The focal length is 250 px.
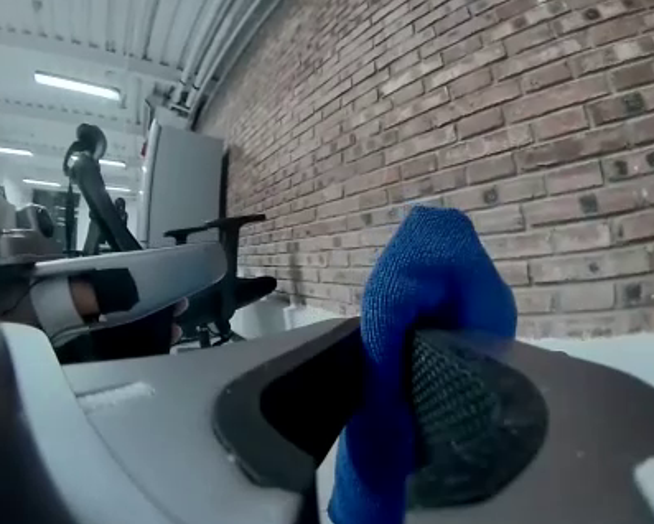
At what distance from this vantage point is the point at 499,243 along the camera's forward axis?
0.44m

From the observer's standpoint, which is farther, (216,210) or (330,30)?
(216,210)

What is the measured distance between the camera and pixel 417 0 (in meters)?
0.47

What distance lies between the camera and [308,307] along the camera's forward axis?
3.332ft

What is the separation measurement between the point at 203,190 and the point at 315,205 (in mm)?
1142

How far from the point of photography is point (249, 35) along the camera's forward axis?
5.245 feet

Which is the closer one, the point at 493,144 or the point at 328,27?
the point at 493,144

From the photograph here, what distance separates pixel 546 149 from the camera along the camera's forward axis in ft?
1.08

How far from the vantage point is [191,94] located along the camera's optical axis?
7.770ft

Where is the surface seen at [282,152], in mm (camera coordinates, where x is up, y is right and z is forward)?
(503, -226, 1119)

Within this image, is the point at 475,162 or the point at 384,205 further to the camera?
the point at 384,205

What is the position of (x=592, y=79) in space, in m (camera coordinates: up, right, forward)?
(0.320, 0.492, 0.216)

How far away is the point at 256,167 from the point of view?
136.9 centimetres

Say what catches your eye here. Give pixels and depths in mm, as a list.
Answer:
- blue cloth (434,279): 96 mm

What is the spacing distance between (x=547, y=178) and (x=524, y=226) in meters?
0.11

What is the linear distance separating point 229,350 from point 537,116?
23.38 inches

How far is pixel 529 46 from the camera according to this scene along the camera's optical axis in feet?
0.95

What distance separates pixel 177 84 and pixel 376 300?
11.159 ft
